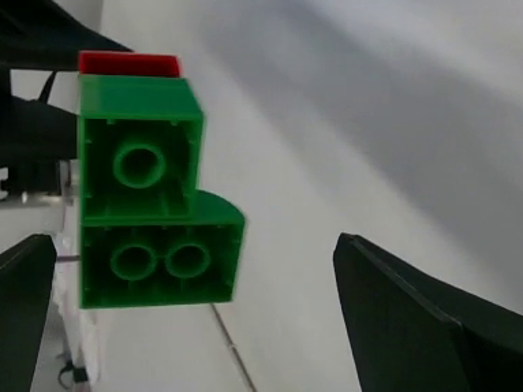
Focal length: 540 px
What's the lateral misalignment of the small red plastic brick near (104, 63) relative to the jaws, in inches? Should be 1.0 in to the left.
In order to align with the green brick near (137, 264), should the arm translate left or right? Left!
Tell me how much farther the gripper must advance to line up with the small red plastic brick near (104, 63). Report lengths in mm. Something like 49 mm.
